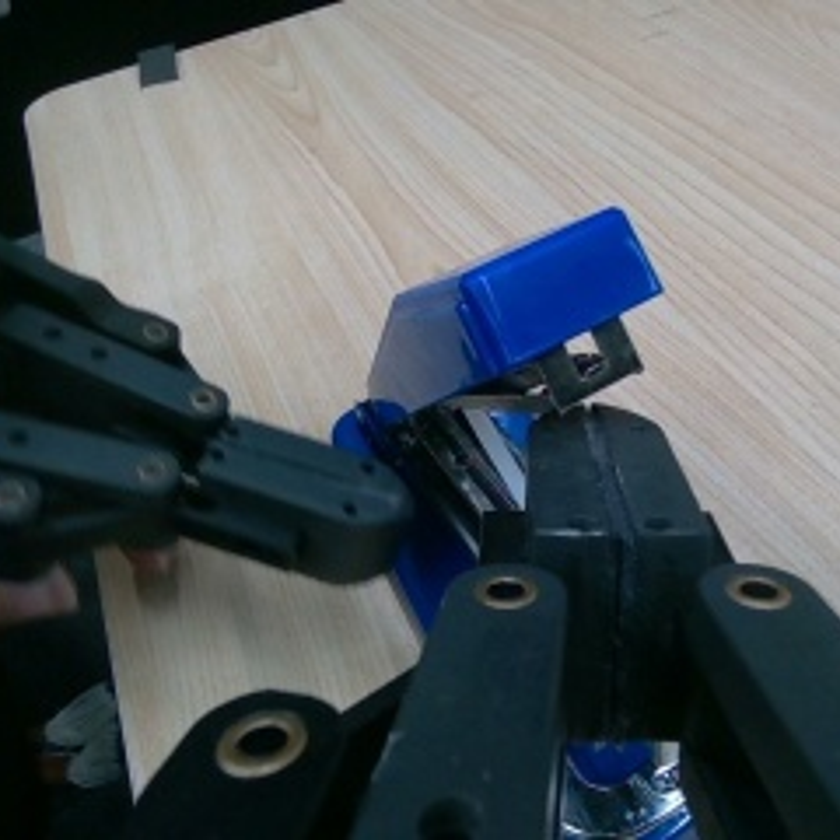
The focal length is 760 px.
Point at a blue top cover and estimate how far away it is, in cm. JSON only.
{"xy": [502, 309], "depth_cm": 9.5}
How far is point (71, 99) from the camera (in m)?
0.399
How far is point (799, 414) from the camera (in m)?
0.206
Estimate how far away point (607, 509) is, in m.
0.087
